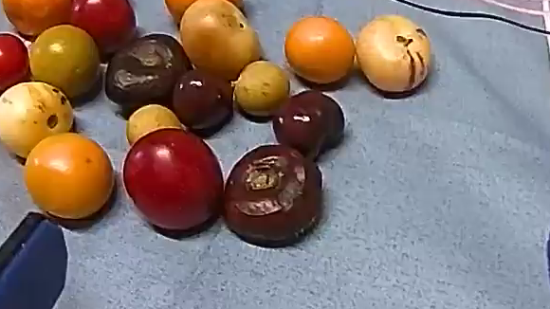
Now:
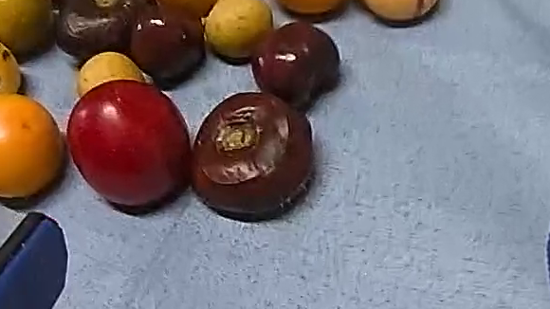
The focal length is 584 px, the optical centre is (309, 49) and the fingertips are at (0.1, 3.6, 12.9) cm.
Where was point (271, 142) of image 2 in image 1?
[291, 185]
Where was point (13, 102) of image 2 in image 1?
[76, 141]
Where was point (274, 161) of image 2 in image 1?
[293, 200]
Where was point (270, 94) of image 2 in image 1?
[289, 147]
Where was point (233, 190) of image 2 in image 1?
[259, 220]
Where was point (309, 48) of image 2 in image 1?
[321, 112]
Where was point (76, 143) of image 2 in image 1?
[132, 178]
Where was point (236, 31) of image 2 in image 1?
[261, 95]
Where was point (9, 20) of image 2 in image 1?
[65, 70]
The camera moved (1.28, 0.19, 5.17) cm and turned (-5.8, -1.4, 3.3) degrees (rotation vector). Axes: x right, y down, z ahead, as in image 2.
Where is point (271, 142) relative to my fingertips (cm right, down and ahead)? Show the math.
In image 1: (291, 185)
Lens distortion: small
Corrected for the turn = (291, 185) rotated by (5.8, 1.4, -3.3) degrees = (312, 124)
Shift in x = 312 - 271 = 41 px
Pixels from centre = 312 - 309 = 3 px
Depth = (focal length * move right - pixels from centre * move ahead) / shift = (584 * 1.28 - 3 * 5.17) / 41 = (747.52 - 15.51) / 41 = 732.01 / 41 = 17.9 cm
Right of the camera = (x - centre x) * depth / focal length = (271 - 309) * 17.9 / 584 = -1.2 cm
Down from the camera = (y - centre y) * depth / focal length = (142 - 49) * 17.9 / 584 = 2.9 cm
Offset = (right, down, depth) - fingertips = (-1.2, 2.9, 17.9) - (0.1, 3.6, 12.9) = (-1.3, -0.7, 5.0) cm
Between the fingers? no
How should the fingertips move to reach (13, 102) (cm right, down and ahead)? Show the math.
In image 1: (76, 141)
Lens distortion: too large to triangulate
Depth ≈ 18.7 cm
Right of the camera ≈ -10.5 cm
Down from the camera ≈ 1.9 cm
Offset = (right, down, depth) - fingertips = (-10.5, 1.9, 18.7) - (0.1, 3.6, 12.9) = (-10.6, -1.7, 5.8) cm
Between the fingers? no
